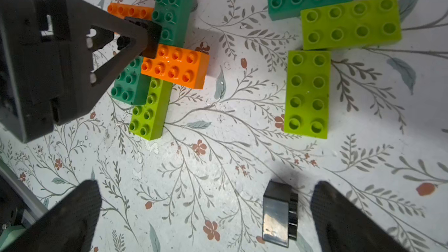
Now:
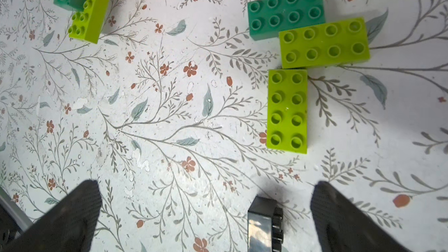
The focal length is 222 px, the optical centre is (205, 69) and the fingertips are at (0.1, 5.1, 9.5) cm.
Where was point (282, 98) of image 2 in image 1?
[303, 81]
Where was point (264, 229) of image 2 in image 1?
[280, 213]
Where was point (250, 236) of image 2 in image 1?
[265, 220]
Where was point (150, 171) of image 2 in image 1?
[159, 154]
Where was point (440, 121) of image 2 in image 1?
out of view
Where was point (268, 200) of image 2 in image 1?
[283, 185]
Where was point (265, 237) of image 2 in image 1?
[280, 222]
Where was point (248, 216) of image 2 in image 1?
[263, 200]
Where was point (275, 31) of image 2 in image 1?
[297, 10]
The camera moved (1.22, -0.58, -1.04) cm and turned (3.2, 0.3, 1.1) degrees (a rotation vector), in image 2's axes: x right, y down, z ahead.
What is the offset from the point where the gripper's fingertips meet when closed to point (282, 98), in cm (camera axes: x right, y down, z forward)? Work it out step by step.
Match in image 1: (303, 81)
Lens distortion: small
Corrected for the turn = (303, 81) rotated by (-3.2, -0.3, -1.1) degrees = (302, 92)
Shift in x = 302 - 282 = 20 px
Pixels from centre = 302 - 205 = 97 px
Depth = (focal length × move right - pixels from centre × move ahead) / shift = (222 × 1.22 - 97 × (-1.04)) / 20 = (270.84 - (-100.88)) / 20 = 371.72 / 20 = 18.6 cm
Right of the camera = (x - centre x) × depth / focal length = (282 - 205) × 18.6 / 222 = 6.5 cm
Down from the camera = (y - centre y) × depth / focal length = (98 - 69) × 18.6 / 222 = 2.4 cm
Offset = (right, down, depth) - fingertips = (6.5, 2.4, 18.6) - (0.1, 5.1, 9.5) = (6.4, -2.7, 9.1) cm
Is that point where the fingertips would close? no
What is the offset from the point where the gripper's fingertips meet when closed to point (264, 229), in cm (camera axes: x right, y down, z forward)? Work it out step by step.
Match in image 1: (280, 213)
Lens distortion: small
Corrected for the turn = (280, 213) rotated by (-3.2, -0.3, -1.1) degrees = (285, 229)
Shift in x = 285 - 264 = 21 px
Pixels from centre = 285 - 205 = 80 px
Depth = (focal length × move right - pixels from centre × move ahead) / shift = (222 × 1.22 - 80 × (-1.04)) / 21 = (270.84 - (-83.2)) / 21 = 354.04 / 21 = 16.9 cm
Right of the camera ≈ 4.5 cm
Down from the camera ≈ 11.4 cm
Offset = (right, down, depth) - fingertips = (4.5, 11.4, 16.9) - (0.1, 5.1, 9.5) = (4.4, 6.3, 7.4) cm
Is that point where the fingertips would close? no
